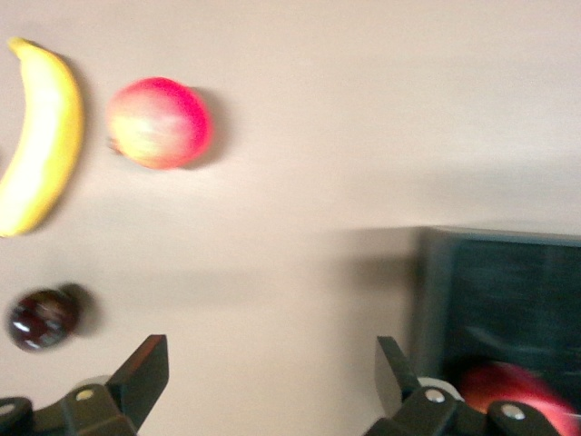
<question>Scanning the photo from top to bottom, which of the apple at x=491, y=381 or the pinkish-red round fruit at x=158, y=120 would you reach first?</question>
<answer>The pinkish-red round fruit</answer>
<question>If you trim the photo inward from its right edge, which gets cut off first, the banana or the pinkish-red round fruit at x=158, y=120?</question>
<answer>The pinkish-red round fruit</answer>
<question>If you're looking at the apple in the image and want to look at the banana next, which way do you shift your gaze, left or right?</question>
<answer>Left</answer>
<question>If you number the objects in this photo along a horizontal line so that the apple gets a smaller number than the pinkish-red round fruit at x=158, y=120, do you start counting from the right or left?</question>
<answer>Right</answer>
